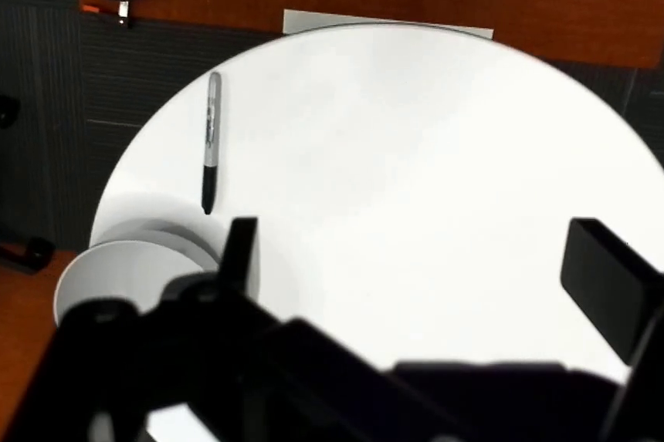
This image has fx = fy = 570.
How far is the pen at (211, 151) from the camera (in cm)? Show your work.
Physical size: about 13.8 cm
Edge pixels: (208, 214), (215, 72)
Size in pixels = sqrt((215 - 208)^2 + (214 - 72)^2) = 142 px
Depth = focal length * physical size / size in pixels = 570 * 13.8 / 142 = 55.4 cm
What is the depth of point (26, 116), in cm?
132.3
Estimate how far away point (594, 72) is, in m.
1.217
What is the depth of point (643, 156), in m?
0.497
